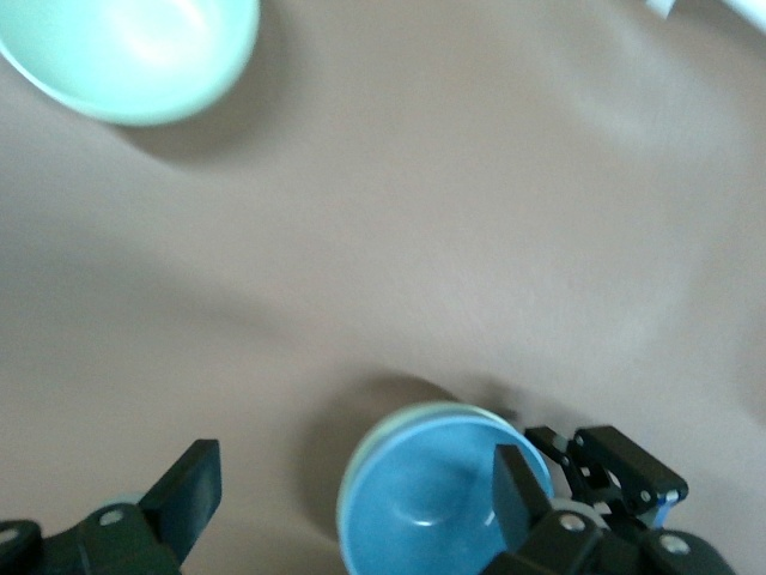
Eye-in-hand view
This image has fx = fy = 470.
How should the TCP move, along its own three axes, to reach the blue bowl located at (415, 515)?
It's 3.0 centimeters to the right, 10.4 centimeters down and 14.5 centimeters forward.
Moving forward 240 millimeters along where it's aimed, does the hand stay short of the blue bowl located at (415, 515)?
No.
